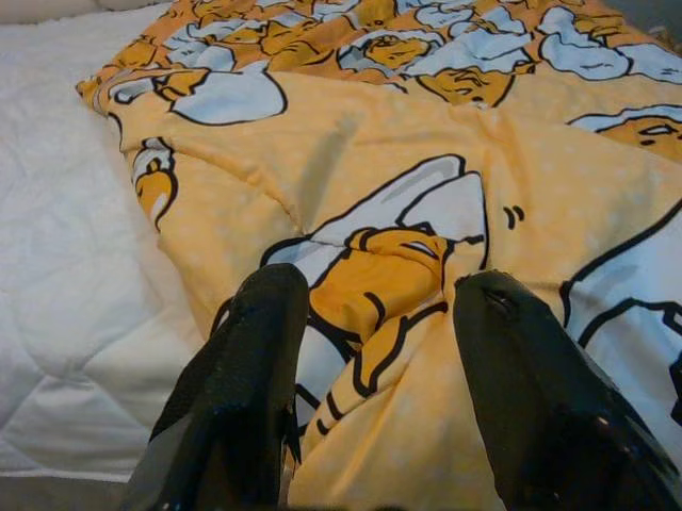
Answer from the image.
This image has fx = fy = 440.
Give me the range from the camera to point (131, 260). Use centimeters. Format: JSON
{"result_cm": 39.7}
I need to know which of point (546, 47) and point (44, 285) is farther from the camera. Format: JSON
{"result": "point (546, 47)"}
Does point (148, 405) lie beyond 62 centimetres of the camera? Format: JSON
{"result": false}
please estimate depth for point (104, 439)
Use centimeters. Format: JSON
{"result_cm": 36.3}
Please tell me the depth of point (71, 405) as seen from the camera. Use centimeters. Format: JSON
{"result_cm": 35.6}
